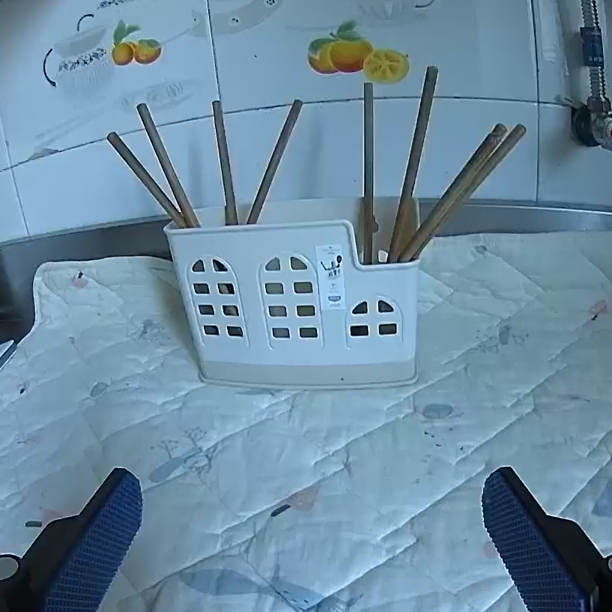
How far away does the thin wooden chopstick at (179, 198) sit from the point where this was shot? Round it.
32 cm
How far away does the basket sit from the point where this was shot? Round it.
35 cm
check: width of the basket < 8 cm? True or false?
False
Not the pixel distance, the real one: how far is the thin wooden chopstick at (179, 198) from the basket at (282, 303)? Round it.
11 cm
